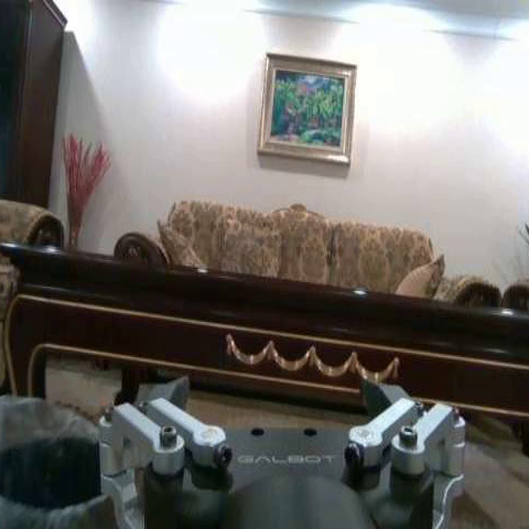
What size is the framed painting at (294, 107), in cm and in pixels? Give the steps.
Actual size ≈ 75.8 cm
Endpoints: (263, 104), (353, 113)
Size in pixels = √((353 − 263)² + (113 − 104)²) = 90 px
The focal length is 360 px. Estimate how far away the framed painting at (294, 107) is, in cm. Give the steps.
Depth = focal length × actual size / size in pixels = 360 × 75.8 / 90 = 303.2 cm
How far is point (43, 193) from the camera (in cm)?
298.8
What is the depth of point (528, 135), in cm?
291.6
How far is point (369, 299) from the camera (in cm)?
88.6
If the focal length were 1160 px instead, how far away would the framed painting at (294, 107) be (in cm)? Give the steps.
Depth = focal length × actual size / size in pixels = 1160 × 75.8 / 90 = 977.0 cm
